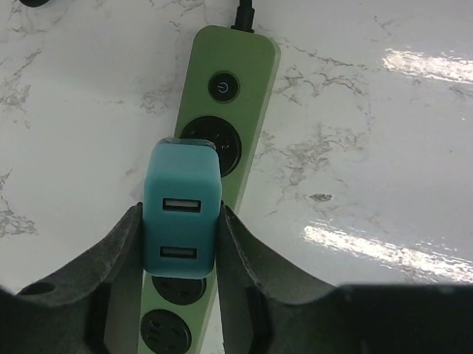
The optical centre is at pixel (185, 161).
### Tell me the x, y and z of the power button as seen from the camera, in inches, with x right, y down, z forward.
(0.8, -1.7, 8.1)

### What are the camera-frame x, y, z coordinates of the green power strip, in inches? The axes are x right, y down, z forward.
(1.0, -2.1, 8.0)

